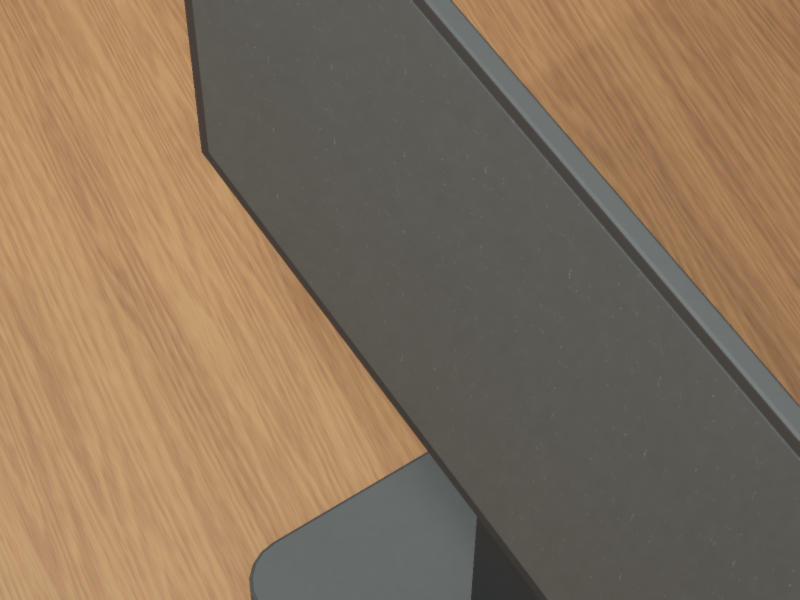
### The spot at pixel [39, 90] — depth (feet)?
4.4 ft

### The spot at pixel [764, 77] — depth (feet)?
4.5 ft

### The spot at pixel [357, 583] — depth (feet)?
3.9 ft

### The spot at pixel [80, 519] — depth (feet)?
4.0 ft

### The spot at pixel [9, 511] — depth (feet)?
4.0 ft

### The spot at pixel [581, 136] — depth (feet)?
4.4 ft

